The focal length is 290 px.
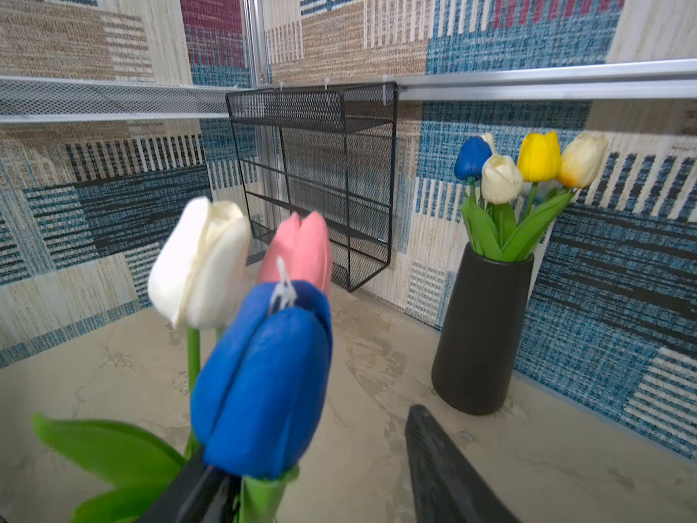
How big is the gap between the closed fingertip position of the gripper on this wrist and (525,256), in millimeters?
313

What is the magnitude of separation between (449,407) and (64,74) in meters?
0.778

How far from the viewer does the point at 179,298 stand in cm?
10.0

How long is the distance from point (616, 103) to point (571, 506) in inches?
16.18

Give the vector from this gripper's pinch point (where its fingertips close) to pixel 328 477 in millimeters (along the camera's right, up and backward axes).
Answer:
(-16, -181, -243)

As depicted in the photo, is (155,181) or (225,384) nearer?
(225,384)

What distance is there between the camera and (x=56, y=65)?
44.3 centimetres

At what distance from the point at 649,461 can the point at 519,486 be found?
0.559ft

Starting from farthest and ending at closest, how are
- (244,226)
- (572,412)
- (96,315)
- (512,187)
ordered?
(96,315) > (572,412) > (512,187) > (244,226)

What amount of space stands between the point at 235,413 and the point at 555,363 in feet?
1.791

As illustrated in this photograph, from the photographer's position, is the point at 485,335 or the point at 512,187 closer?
the point at 512,187

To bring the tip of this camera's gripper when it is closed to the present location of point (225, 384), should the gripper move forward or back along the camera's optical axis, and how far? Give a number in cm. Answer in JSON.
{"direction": "back", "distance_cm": 2.9}

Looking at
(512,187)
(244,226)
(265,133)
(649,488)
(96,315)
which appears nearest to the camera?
(244,226)

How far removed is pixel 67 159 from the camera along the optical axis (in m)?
0.483

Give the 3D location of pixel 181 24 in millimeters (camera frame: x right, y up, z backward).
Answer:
(-332, 439, -555)

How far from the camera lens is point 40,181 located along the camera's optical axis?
46.6 cm

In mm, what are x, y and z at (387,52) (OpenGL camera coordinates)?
(63, 321, -486)

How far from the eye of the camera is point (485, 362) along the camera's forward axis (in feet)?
1.237

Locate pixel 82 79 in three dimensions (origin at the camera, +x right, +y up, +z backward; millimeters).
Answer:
(-434, 277, -445)

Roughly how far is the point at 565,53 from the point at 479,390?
0.393 meters

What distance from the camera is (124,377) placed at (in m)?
0.439

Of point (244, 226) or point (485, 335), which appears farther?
point (485, 335)

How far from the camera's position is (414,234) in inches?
22.49

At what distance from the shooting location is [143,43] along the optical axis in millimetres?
519

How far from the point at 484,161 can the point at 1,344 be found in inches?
32.14

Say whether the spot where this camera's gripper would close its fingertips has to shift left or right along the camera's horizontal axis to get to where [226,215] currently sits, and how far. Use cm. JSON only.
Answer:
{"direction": "left", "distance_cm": 4.0}

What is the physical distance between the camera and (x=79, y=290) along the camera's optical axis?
1.812 ft
